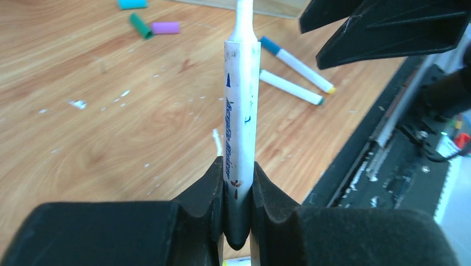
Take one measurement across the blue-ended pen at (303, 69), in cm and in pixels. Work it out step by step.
True span ≈ 12.1 cm
Edge pixels: (261, 39), (333, 91)
Span in the image = √((333 - 261)² + (91 - 39)²) = 89 px
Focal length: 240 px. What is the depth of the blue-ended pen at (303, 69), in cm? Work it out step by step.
Distance = focal length · true span / span in the image = 240 · 12.1 / 89 = 32.6 cm
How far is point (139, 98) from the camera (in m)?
0.244
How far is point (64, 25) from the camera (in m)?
0.247
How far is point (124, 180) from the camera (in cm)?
21.3
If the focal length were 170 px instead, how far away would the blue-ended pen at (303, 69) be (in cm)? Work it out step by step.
Distance = focal length · true span / span in the image = 170 · 12.1 / 89 = 23.1 cm
